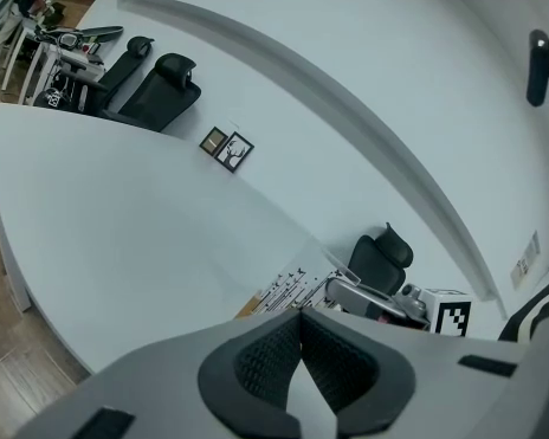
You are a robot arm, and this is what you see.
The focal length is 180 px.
* **pixel (x=325, y=65)–the card located at (x=285, y=286) distance:** 41 inches
* **pixel (x=325, y=65)/the card located at (x=285, y=286) farther from lens:** pixel (x=325, y=65)
* **pixel (x=303, y=207) depth:** 41 inches
* **point-to-point distance pixel (x=260, y=226)–pixel (x=303, y=207):** 17 inches
* **pixel (x=260, y=226) distance to camera:** 27 inches
